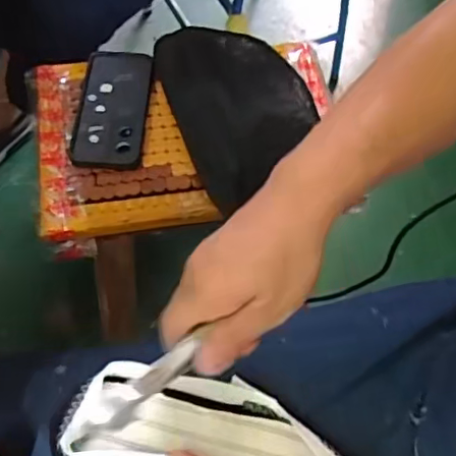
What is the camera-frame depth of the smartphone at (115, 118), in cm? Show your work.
Edges: (119, 52), (103, 168)
Real size parallel to the image plane ≈ 13.8 cm
Size in the image = sqrt((119 - 103)^2 + (168 - 52)^2) = 117 px
Focal length ≈ 590 px
Depth = focal length * real size / size in the image = 590 * 13.8 / 117 = 69.6 cm
